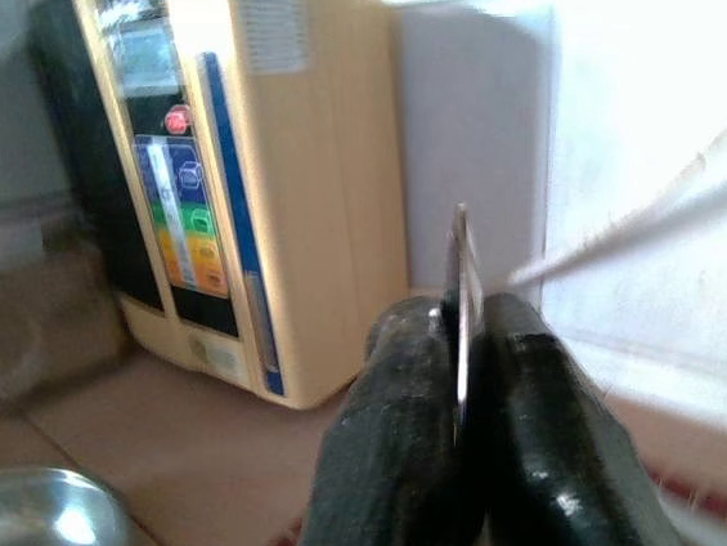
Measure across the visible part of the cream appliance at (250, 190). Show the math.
Real size ≈ 19.1 cm
Edge pixels: (132, 200), (400, 179)
Size in the image = √((400 − 132)² + (200 − 179)²) = 269 px
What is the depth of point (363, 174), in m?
0.350
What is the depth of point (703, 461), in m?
0.315
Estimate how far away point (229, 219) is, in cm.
30.4
